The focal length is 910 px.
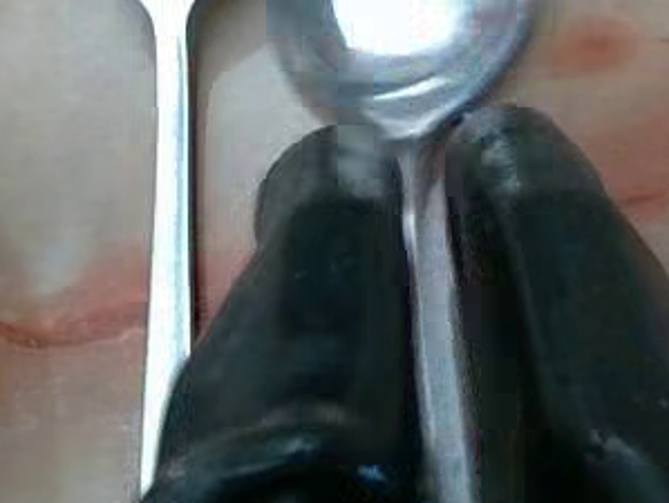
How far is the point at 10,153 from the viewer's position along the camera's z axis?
0.433ft

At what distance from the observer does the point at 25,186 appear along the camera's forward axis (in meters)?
0.128

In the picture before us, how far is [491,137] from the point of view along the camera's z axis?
3.81 inches

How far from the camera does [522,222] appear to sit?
0.077 metres

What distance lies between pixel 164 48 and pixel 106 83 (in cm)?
1.2

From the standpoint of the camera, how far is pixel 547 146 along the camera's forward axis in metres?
0.094

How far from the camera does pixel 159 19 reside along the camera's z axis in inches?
5.08

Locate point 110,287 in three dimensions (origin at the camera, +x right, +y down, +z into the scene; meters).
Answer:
(-0.028, 0.004, 0.117)

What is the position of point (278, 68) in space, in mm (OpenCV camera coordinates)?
(-8, -26, 130)

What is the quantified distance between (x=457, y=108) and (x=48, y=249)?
0.186 ft

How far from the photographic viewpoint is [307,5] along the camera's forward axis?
0.432 feet

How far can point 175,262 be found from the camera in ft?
0.371

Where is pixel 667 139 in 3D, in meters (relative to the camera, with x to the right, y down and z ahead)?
(0.045, -0.015, 0.118)

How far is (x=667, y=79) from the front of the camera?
0.122m

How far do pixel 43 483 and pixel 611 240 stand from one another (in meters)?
0.070
